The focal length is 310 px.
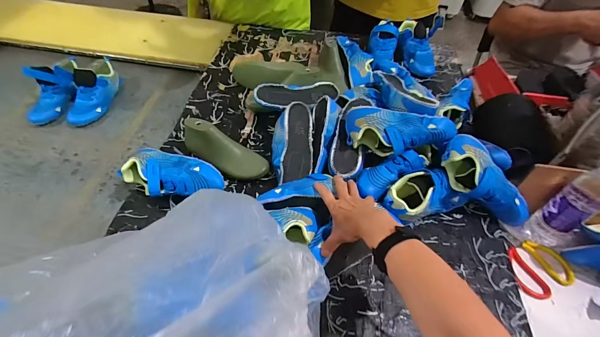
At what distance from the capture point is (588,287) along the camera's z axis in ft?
1.864

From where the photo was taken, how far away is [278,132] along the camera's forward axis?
0.684 m

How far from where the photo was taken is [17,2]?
110.1cm

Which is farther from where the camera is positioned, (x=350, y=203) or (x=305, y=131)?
(x=305, y=131)

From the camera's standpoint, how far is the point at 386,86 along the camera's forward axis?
2.353 ft

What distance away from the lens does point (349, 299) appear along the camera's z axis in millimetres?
528

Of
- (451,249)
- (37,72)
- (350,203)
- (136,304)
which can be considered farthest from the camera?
(37,72)

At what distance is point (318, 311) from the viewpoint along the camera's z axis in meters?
0.445

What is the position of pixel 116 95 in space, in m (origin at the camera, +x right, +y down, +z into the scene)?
(-0.542, -0.214, 0.904)

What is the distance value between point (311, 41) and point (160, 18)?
21.57 inches

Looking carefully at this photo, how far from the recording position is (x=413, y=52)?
950 millimetres

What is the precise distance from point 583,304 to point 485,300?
0.633 ft

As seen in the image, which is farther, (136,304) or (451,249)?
(451,249)

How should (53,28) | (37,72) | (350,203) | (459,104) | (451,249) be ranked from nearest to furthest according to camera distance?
1. (350,203)
2. (451,249)
3. (459,104)
4. (37,72)
5. (53,28)

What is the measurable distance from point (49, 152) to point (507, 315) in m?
1.045

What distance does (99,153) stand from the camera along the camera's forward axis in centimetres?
76.9

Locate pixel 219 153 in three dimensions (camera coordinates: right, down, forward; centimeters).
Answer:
(-17.4, -3.3, 66.3)

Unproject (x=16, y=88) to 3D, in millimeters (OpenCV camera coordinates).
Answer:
(-834, -236, 901)

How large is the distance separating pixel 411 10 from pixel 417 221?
0.915 m

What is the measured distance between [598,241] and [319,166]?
0.532 meters

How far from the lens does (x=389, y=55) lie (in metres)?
0.932

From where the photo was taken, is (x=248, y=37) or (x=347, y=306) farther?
(x=248, y=37)

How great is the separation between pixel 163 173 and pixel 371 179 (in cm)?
41.5
